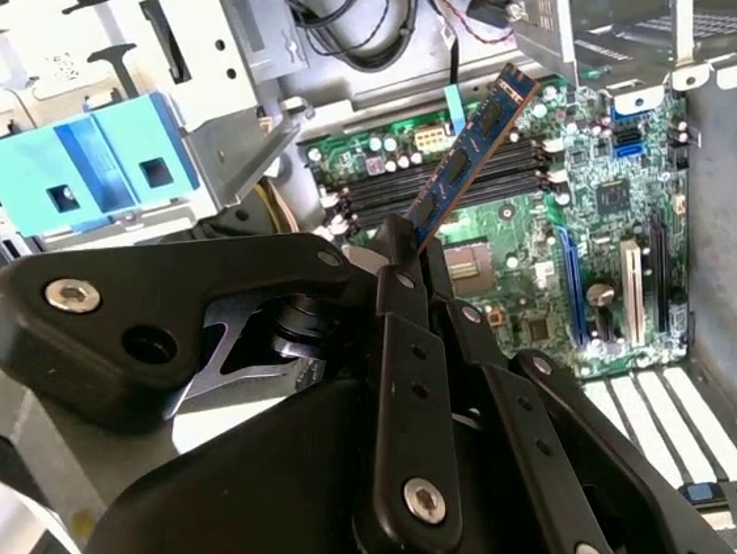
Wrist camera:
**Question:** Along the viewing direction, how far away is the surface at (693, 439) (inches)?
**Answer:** 13.9 in

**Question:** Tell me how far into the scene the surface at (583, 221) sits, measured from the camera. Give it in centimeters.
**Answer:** 35.8 cm

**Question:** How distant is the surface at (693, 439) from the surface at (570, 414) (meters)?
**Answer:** 0.325 m

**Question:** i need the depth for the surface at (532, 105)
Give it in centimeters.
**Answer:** 32.2 cm

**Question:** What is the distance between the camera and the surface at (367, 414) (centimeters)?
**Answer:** 7.9 cm

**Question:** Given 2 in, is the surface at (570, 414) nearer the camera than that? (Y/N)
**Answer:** N

